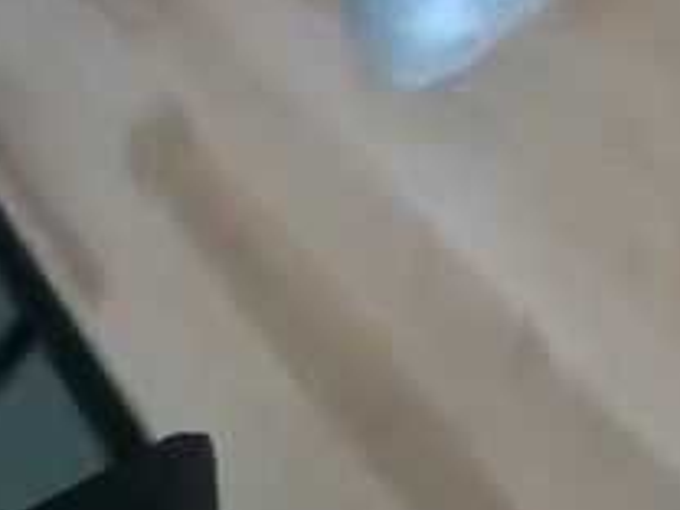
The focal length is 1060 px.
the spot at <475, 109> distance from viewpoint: 16.1 in.
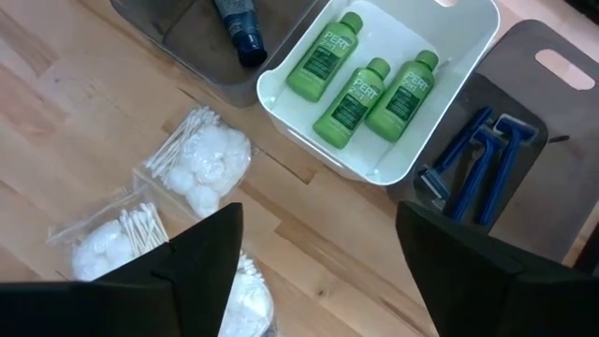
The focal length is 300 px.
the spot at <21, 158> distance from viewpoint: 11.7 in.
